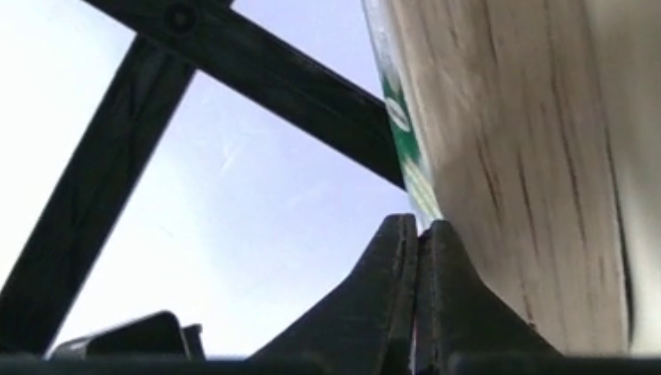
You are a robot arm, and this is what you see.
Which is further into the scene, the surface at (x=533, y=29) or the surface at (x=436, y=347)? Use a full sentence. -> For the surface at (x=533, y=29) versus the surface at (x=436, y=347), the deeper object is the surface at (x=533, y=29).
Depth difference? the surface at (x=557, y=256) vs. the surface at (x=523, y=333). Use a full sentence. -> The extra depth of the surface at (x=557, y=256) over the surface at (x=523, y=333) is 5.3 centimetres.
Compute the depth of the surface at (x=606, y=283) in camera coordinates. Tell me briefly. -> The surface at (x=606, y=283) sits 14.2 centimetres from the camera.
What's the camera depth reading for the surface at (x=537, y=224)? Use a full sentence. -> The camera is separated from the surface at (x=537, y=224) by 13.9 centimetres.
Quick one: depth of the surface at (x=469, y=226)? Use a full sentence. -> The z-distance from the camera to the surface at (x=469, y=226) is 14.0 centimetres.
